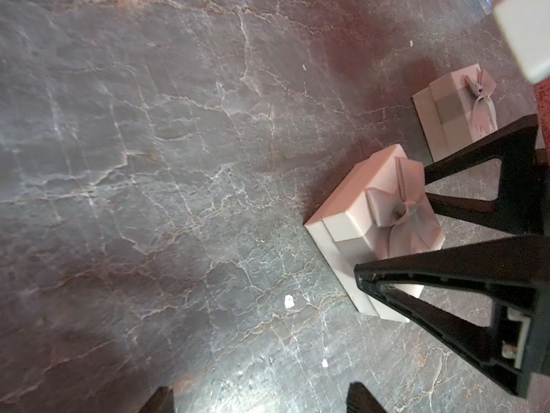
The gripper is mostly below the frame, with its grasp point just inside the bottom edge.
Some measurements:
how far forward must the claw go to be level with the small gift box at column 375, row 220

7.5 centimetres

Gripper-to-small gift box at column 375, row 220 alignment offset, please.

Right by 6.1 centimetres and up by 3.0 centimetres

